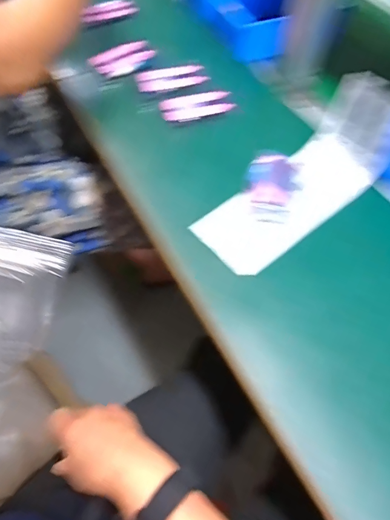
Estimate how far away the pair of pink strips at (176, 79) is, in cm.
54.6
